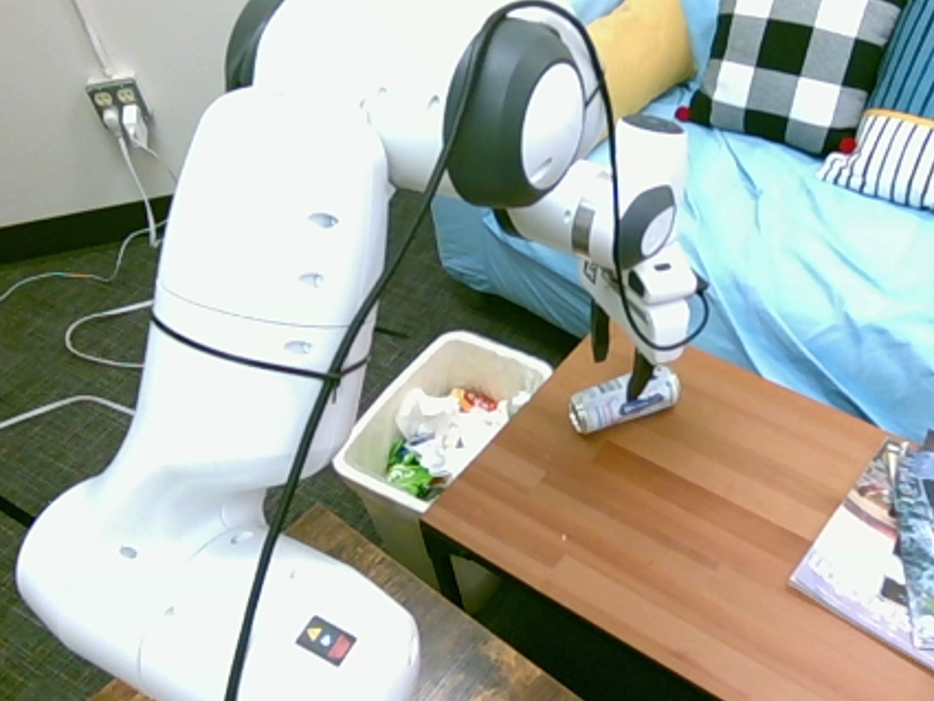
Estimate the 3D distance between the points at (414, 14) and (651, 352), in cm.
56.6
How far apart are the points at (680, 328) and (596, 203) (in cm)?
19.5
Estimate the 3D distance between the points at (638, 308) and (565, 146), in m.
0.535
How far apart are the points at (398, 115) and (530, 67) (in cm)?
7.6
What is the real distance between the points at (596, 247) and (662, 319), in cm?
13.8
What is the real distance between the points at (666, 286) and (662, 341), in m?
0.064
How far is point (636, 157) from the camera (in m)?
0.877
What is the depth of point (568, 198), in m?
0.864
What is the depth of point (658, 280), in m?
0.953
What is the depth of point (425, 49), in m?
0.467
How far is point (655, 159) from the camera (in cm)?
88.4
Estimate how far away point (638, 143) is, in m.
0.883
